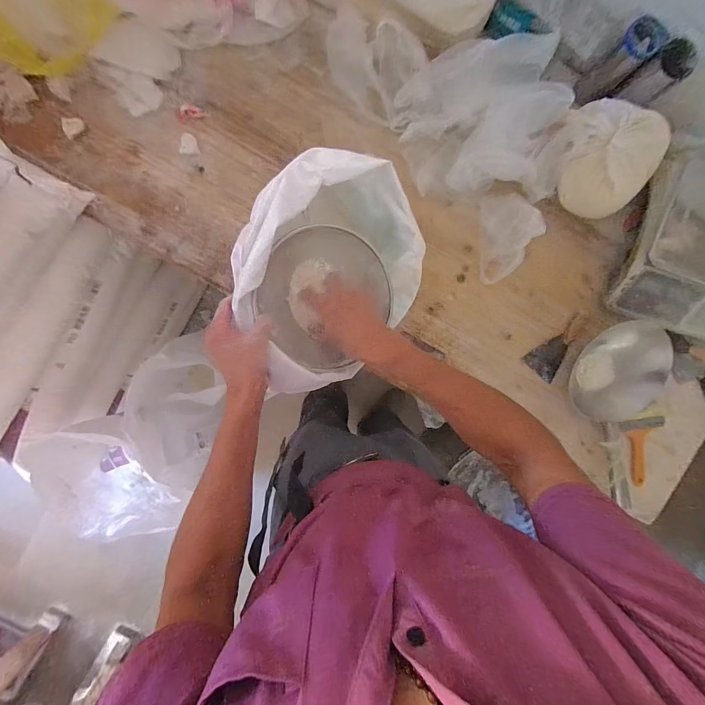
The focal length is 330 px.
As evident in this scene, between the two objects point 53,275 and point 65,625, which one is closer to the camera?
point 53,275

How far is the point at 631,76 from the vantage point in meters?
0.653

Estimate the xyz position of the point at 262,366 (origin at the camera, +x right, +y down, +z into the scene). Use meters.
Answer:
(-0.119, 0.019, 0.439)

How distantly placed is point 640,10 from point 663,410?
791 millimetres

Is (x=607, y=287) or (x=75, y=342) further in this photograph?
(x=75, y=342)

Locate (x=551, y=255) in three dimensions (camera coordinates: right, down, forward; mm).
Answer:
(443, -215, 734)

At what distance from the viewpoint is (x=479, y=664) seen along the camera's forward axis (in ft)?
0.611

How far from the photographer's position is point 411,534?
296 mm

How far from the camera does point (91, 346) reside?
0.900 metres

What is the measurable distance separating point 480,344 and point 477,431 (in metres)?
0.374

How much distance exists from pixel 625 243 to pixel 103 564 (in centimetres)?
218.3

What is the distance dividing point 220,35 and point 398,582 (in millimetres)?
958

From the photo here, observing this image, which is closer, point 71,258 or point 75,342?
point 71,258

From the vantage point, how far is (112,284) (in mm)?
862

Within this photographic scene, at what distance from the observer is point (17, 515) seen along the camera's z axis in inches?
54.83

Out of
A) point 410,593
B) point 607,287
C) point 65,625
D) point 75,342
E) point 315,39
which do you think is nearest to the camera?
point 410,593

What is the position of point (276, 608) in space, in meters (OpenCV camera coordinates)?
(-0.059, 0.202, 0.261)

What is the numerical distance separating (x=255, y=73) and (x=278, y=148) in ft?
0.472

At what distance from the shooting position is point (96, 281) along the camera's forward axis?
2.659 feet

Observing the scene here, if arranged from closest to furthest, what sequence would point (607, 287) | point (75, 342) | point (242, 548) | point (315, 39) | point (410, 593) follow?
point (410, 593) → point (242, 548) → point (315, 39) → point (607, 287) → point (75, 342)

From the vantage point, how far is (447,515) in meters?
0.330

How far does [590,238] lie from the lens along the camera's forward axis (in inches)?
29.00

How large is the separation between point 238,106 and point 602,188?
2.498 ft
